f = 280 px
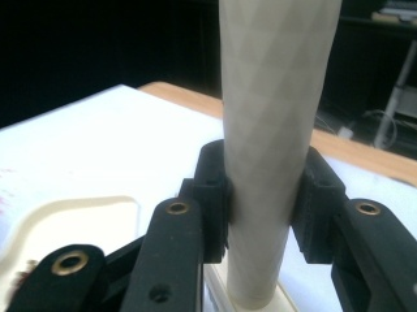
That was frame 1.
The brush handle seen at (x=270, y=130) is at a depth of 68 mm.
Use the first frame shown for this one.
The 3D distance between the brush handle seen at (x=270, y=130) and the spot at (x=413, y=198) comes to 336 mm.
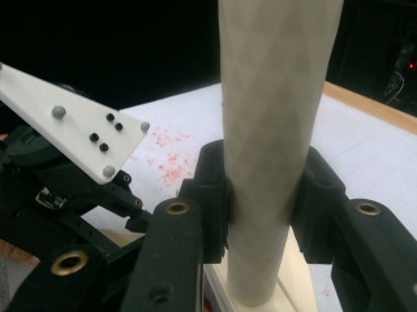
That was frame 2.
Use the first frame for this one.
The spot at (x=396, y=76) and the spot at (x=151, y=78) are 1241 mm apart.
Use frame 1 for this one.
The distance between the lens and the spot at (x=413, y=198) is 310 mm.
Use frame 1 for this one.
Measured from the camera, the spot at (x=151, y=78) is 1510 mm away.
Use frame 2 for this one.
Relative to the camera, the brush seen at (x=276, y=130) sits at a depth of 67 mm.
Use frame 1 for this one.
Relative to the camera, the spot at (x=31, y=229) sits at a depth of 301 mm.
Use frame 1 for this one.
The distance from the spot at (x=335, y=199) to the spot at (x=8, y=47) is 1160 mm.
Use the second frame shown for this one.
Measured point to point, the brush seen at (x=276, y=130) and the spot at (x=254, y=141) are 6 mm apart.
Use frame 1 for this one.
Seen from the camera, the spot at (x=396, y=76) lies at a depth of 1322 mm.
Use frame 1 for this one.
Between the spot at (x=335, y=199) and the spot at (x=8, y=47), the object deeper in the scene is the spot at (x=8, y=47).
